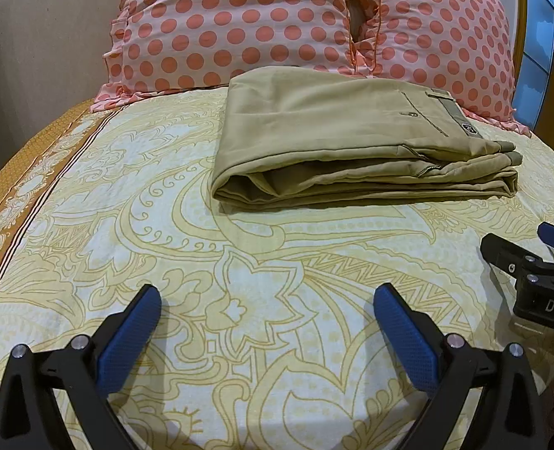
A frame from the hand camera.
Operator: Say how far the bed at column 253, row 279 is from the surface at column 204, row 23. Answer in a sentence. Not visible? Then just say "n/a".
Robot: The distance of the bed at column 253, row 279 from the surface at column 204, row 23 is about 40.6 centimeters.
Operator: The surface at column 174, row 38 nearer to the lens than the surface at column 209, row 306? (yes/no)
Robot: no
